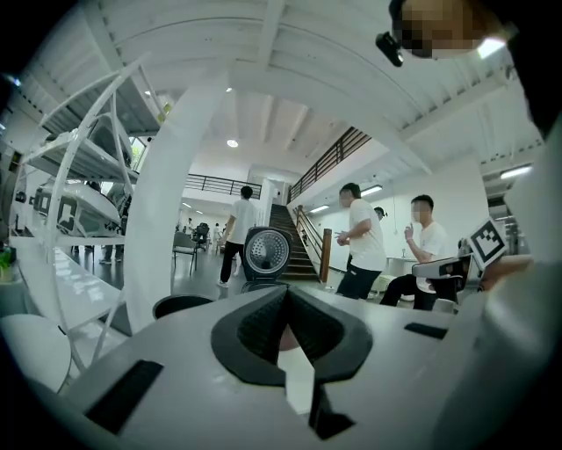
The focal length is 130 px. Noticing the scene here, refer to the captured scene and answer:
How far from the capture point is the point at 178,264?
2485mm

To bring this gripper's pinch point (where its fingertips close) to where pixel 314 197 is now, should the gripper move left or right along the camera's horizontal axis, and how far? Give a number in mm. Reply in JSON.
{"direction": "right", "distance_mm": 991}

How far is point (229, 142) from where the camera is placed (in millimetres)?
5128

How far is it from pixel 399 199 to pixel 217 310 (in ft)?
11.92

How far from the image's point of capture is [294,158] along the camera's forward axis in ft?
20.69

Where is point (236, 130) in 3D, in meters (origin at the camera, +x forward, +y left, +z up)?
(4.955, 2.094, 4.111)

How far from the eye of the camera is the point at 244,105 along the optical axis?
3.78 m

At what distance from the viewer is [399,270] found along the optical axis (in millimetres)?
2106

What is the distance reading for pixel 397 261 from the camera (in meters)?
2.23

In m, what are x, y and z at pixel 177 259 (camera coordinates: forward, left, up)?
(2.693, 2.623, -0.896)

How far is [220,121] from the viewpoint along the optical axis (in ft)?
14.26

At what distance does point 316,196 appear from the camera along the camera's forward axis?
4100mm

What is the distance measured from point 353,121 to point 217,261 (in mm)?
4204

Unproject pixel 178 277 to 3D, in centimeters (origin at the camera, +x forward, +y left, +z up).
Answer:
(191.0, 189.2, -96.8)

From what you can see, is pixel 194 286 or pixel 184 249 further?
pixel 184 249

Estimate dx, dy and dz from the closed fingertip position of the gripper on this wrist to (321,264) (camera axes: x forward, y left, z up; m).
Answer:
(2.815, -0.865, -0.909)

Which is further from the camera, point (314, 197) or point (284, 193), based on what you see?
point (284, 193)

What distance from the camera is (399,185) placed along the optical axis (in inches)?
97.09

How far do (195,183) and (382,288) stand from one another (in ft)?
24.38

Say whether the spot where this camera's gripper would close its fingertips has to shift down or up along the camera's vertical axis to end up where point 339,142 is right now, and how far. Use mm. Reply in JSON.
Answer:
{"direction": "up", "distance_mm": 2207}

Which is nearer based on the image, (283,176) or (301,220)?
(301,220)

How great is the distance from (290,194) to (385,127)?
5.45 m

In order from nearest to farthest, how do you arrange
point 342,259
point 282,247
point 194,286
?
point 282,247
point 194,286
point 342,259

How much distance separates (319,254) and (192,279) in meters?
2.83

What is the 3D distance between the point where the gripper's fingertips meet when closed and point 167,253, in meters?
0.97

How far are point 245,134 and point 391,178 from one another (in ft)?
19.58

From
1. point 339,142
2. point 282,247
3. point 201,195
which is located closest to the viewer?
point 282,247
